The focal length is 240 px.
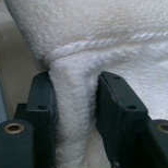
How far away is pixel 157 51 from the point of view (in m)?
0.125

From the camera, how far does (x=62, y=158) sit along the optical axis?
0.299ft

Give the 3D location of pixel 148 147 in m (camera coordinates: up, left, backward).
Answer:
(-0.018, -0.018, -0.070)

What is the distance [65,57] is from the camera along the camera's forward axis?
96 millimetres

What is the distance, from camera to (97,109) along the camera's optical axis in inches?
3.84

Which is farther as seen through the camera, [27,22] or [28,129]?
[27,22]

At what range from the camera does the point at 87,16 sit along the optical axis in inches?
3.93

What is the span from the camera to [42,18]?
3.67 inches

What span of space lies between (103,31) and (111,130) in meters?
0.043

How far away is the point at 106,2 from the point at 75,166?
0.070 meters

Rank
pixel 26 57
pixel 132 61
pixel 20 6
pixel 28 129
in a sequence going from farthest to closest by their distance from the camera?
pixel 26 57 → pixel 132 61 → pixel 20 6 → pixel 28 129

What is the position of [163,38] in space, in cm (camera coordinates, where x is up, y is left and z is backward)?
(2.3, -3.9, -12.5)

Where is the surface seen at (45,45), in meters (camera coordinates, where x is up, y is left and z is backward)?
(0.016, 0.016, -0.094)

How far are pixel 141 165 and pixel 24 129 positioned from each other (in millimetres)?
38

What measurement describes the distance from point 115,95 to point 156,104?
0.049m

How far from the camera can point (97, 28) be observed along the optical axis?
0.332 ft

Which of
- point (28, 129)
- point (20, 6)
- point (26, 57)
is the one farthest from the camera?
point (26, 57)

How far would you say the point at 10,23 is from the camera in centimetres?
22.8

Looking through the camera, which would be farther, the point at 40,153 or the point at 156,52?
the point at 156,52

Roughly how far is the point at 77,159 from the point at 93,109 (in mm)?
21

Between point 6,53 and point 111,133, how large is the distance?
0.508ft

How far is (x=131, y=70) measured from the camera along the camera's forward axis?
0.399ft

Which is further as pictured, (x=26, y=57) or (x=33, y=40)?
(x=26, y=57)
